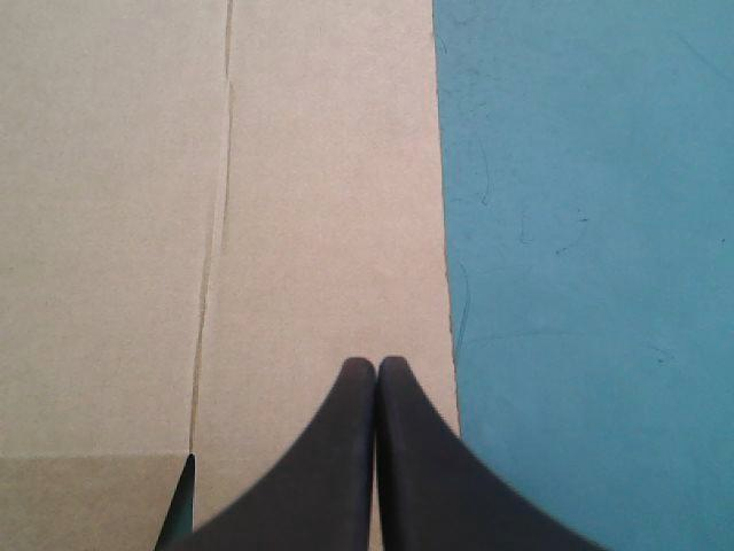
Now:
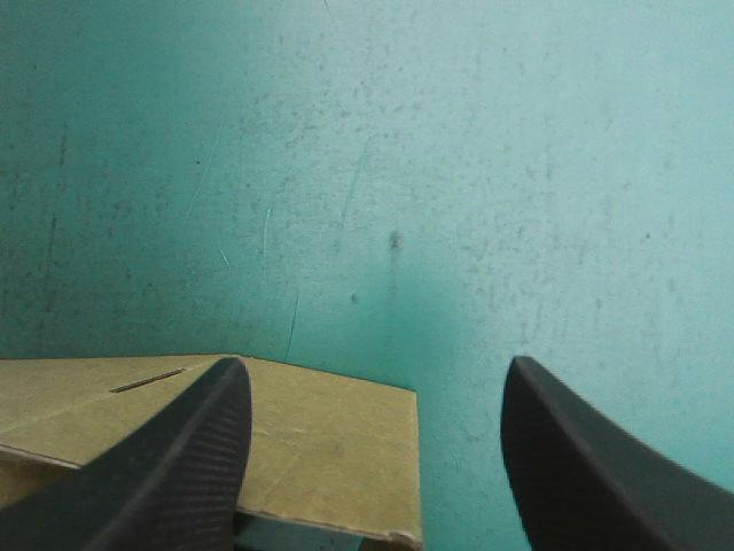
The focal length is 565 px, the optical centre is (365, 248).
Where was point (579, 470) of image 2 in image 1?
on the gripper
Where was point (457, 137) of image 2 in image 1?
out of view
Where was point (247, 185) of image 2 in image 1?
out of view
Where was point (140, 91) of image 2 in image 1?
out of view
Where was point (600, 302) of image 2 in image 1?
out of view
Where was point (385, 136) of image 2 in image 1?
out of view
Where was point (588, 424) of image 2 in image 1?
on the gripper
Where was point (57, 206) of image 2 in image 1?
out of view
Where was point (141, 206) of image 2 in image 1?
out of view
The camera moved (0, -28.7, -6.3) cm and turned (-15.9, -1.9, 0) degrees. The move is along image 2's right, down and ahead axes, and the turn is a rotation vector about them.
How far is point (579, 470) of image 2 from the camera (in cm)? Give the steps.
Same point in image 1: it moves with the camera, so can't triangulate
Depth by eye ≈ 8.2 cm
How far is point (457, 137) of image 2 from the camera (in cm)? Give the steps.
Same point in image 1: out of view, so can't triangulate
Depth by eye ≈ 31.2 cm
